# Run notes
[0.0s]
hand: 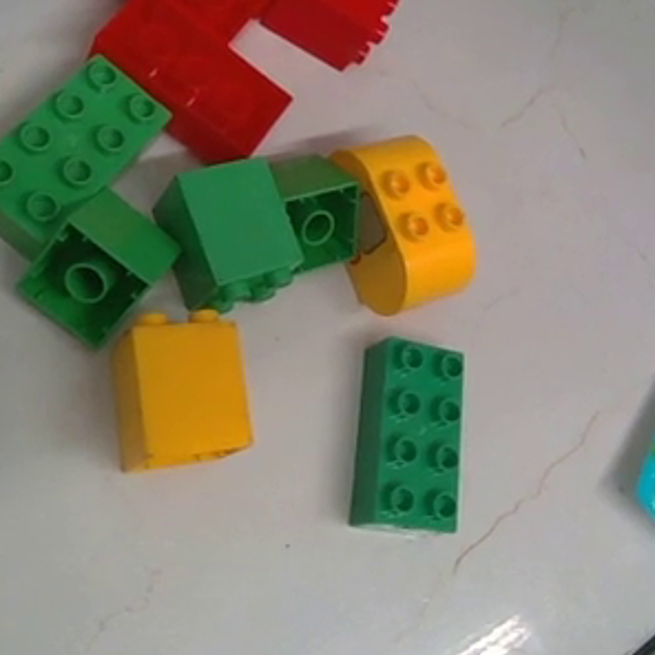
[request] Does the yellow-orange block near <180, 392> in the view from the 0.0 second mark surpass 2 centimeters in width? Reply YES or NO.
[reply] YES
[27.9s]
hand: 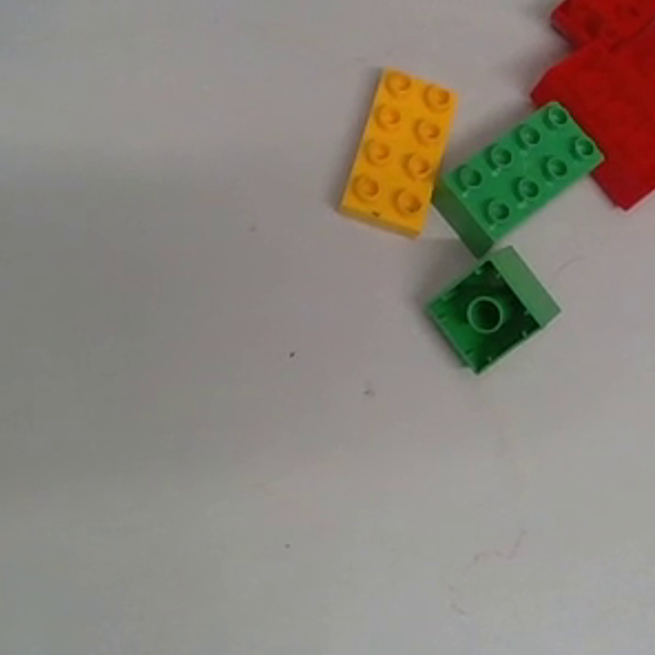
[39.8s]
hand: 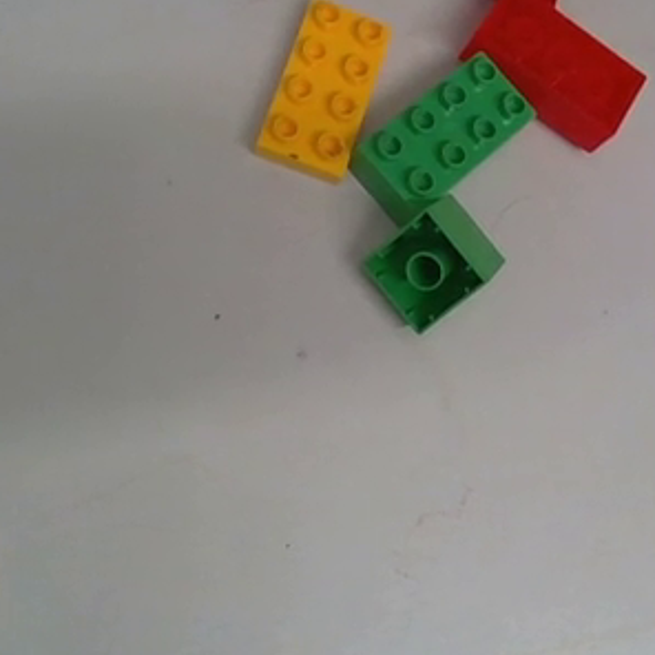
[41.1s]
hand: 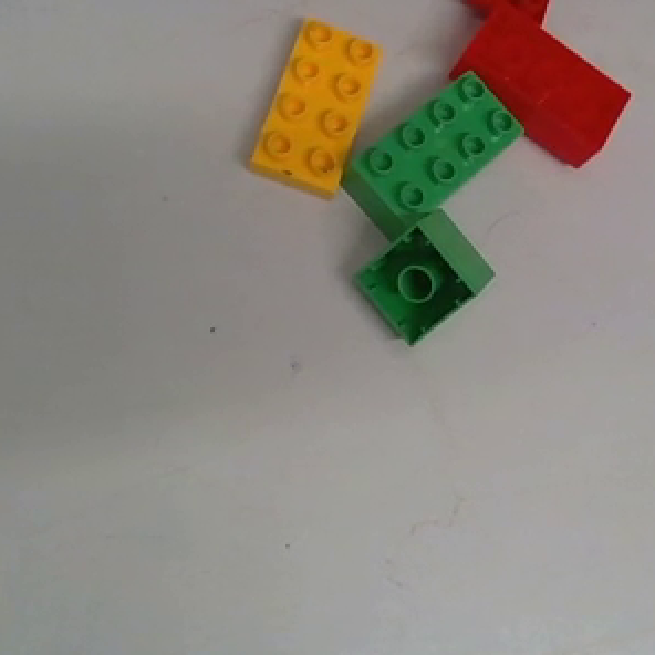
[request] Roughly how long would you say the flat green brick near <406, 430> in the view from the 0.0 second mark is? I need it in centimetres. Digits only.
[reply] 6.2
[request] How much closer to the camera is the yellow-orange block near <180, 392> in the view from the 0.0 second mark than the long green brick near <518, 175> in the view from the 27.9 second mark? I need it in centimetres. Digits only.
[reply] 8.2
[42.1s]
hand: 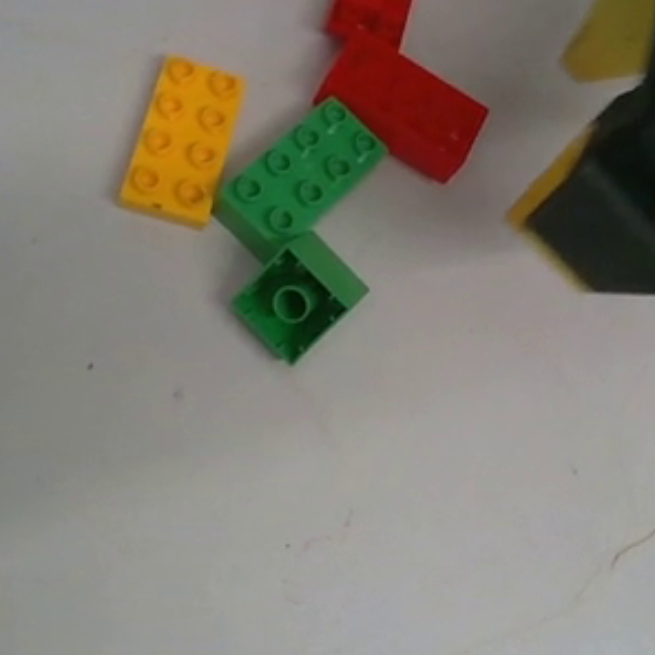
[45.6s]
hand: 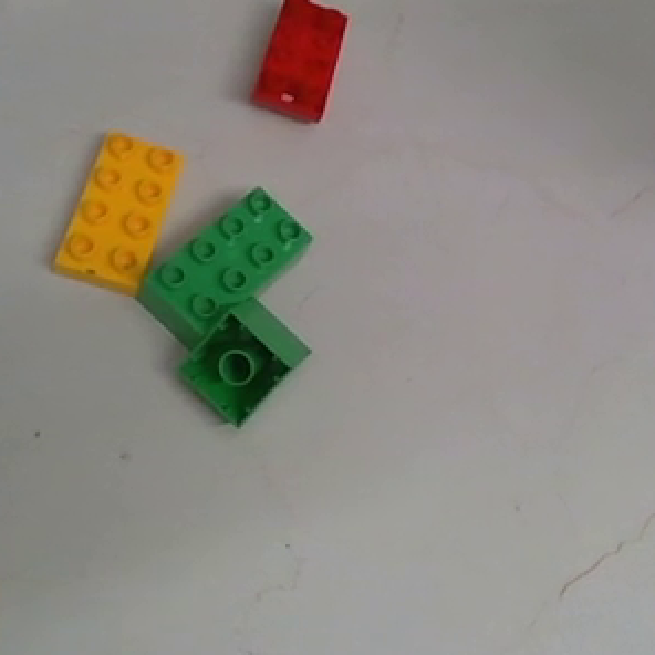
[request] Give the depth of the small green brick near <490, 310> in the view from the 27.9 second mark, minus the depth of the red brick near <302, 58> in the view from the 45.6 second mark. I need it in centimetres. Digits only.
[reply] -7.7
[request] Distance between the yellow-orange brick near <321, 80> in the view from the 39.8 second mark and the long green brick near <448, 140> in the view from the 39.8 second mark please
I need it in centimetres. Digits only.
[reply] 4.9
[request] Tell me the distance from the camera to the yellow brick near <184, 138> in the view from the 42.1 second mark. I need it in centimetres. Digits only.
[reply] 31.9
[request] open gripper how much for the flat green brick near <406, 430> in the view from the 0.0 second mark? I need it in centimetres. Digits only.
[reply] 3.7
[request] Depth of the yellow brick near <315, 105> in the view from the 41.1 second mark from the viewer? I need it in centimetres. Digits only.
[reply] 31.3
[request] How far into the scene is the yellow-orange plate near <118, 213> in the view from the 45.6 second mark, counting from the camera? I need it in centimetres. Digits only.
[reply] 33.2
